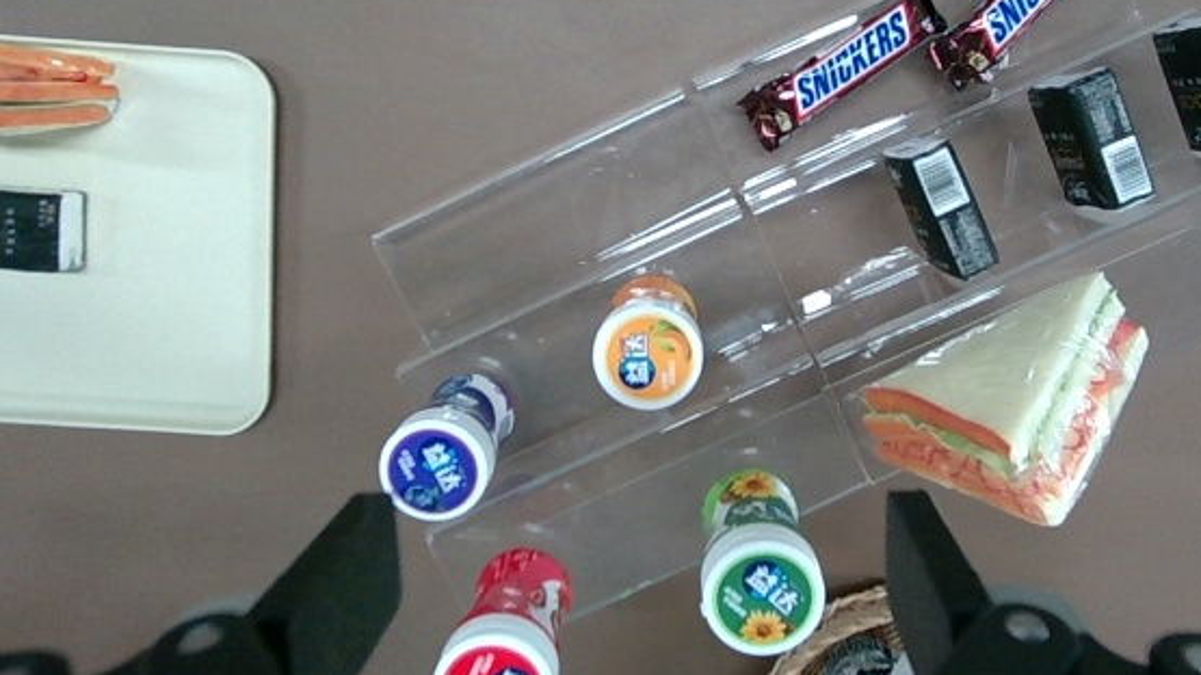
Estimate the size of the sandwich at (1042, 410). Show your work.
Real span ≈ 12.8 cm
Edges: (922, 476), (1144, 355)
Span in pixels = √((1144 - 922)² + (476 - 355)²) = 253 px
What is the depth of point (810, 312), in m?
0.58
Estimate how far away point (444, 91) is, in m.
0.57
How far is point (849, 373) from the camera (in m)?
0.44
